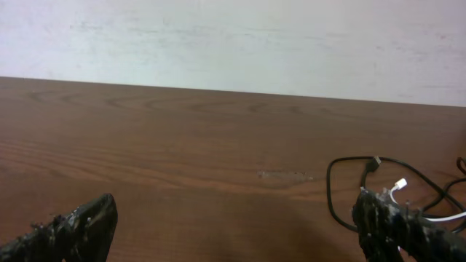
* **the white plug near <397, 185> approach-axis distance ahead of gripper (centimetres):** 20.8
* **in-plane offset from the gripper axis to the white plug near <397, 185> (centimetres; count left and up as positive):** (-24.3, -14.4)
